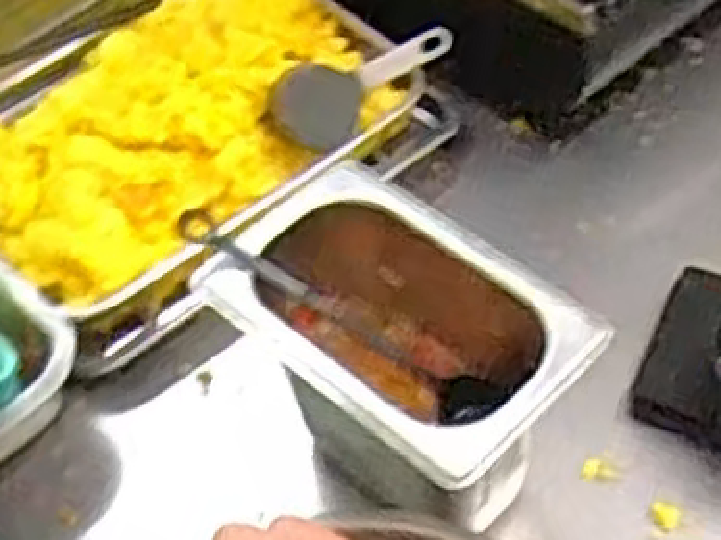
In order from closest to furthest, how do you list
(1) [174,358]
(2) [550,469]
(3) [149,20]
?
(2) [550,469] → (1) [174,358] → (3) [149,20]

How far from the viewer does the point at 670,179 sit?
0.816 m

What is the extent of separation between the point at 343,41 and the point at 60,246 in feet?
0.807

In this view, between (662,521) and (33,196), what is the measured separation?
1.342 ft

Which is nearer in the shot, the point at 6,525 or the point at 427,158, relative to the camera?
the point at 6,525

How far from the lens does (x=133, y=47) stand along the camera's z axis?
0.814 meters

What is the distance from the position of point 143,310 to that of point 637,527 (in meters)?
0.316

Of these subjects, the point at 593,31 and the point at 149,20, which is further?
the point at 149,20

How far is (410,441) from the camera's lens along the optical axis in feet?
1.791

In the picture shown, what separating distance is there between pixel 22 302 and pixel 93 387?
0.246 feet

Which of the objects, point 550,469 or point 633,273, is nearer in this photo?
point 550,469

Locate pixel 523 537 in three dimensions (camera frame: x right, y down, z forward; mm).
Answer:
(85, 138, 646)

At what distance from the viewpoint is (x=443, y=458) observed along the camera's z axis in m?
0.537

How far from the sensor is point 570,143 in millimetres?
828

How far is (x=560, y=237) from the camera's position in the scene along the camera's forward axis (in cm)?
79.2

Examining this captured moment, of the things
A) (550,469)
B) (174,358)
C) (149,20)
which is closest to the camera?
(550,469)

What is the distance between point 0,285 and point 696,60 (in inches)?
19.47

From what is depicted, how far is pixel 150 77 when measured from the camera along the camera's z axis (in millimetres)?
788

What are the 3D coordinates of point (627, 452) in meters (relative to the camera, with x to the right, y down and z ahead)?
(0.149, 0.102, 0.693)

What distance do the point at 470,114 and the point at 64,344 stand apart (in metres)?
0.320

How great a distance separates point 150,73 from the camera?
0.790 m

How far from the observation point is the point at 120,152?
0.762 metres

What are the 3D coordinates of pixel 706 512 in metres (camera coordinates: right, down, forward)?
(0.186, 0.130, 0.670)
